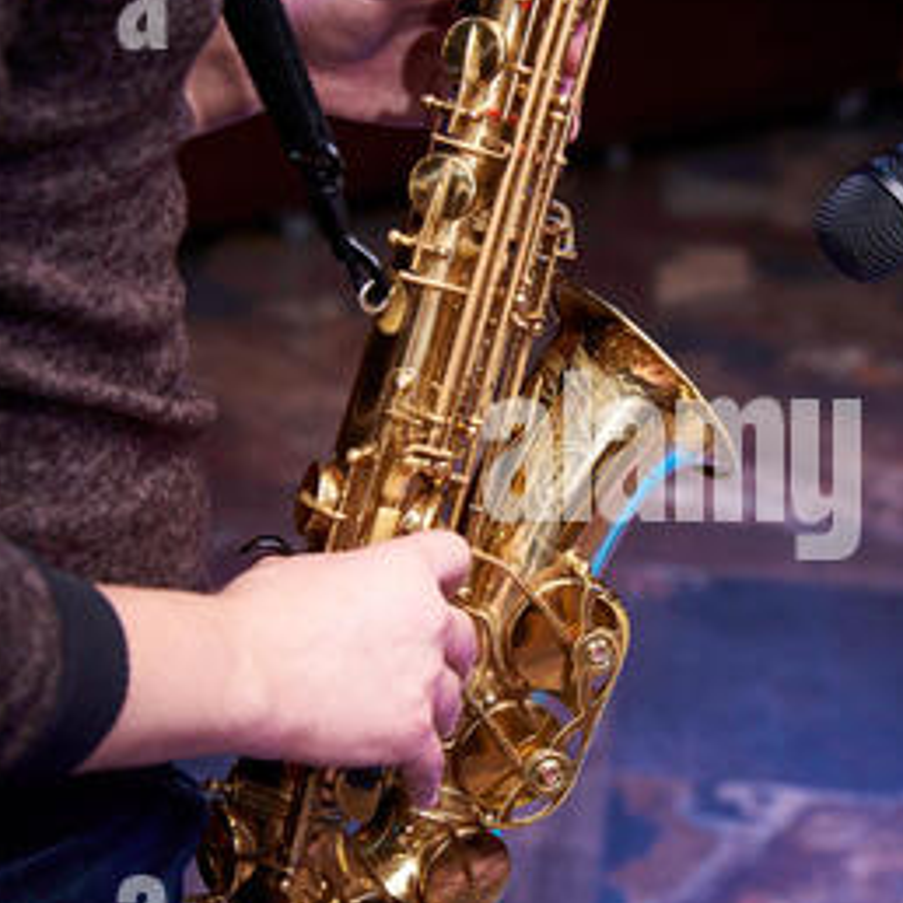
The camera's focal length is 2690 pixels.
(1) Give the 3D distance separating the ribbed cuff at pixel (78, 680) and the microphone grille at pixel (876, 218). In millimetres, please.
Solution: 407 millimetres
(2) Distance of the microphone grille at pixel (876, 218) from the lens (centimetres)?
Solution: 117.1 centimetres
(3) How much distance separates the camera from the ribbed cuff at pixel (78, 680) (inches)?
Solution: 38.6 inches
